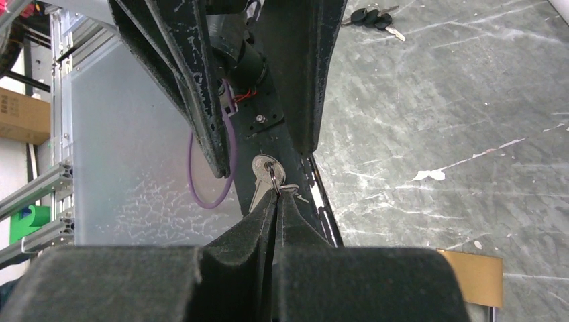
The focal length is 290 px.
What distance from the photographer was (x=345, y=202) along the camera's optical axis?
35.9 cm

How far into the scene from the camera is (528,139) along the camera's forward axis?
29.3 centimetres

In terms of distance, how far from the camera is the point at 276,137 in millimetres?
419

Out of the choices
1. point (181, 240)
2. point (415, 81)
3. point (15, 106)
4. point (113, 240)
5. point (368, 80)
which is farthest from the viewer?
point (15, 106)

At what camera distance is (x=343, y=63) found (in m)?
0.400

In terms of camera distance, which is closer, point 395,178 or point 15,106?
point 395,178

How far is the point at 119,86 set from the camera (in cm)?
60.5

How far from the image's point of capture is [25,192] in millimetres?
626

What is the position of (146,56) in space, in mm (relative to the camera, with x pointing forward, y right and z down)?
(124, -62, -44)

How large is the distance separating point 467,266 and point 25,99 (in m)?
2.944

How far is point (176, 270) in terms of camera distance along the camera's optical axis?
3.2cm

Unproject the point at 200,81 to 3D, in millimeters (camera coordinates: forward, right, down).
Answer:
(97, -30, -26)

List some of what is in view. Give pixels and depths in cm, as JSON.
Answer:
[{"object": "small silver key", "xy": [264, 176], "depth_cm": 15.1}]

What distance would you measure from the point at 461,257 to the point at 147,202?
0.466 m

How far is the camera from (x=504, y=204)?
11.44 inches

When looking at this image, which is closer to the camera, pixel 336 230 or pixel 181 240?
pixel 336 230

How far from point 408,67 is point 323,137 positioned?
0.452ft

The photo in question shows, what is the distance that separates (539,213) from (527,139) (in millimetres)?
75
